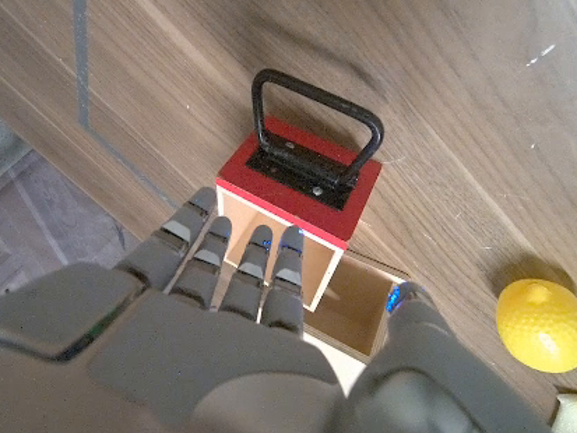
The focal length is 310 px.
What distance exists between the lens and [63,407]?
43mm

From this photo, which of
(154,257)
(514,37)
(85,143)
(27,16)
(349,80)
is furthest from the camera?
(85,143)

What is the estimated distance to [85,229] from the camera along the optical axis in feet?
2.011

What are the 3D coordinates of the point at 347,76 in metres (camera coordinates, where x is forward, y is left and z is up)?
(0.241, -0.041, 0.094)

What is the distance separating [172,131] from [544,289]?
0.382 meters

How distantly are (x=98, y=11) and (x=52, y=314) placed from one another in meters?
0.352

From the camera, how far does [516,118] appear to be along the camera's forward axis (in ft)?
0.702

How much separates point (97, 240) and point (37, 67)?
32.0 cm

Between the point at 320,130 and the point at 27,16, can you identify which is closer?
the point at 320,130

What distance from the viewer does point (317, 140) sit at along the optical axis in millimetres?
281

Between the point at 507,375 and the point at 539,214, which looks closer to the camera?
the point at 539,214

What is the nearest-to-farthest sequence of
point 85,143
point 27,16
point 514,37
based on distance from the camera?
point 514,37
point 27,16
point 85,143

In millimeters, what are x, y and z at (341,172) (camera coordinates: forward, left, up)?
(251, -39, 31)

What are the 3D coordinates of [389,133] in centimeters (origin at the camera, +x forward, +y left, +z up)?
(25.6, -7.6, 5.8)

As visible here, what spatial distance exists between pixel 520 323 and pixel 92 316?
301 millimetres

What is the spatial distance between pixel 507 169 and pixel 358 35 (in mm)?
133

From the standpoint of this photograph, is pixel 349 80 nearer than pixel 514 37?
No

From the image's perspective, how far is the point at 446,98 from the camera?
223mm

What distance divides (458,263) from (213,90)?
0.916ft

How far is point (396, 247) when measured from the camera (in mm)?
331

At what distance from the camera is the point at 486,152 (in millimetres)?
235

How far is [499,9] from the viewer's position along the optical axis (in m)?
0.185

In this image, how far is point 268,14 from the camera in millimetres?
236
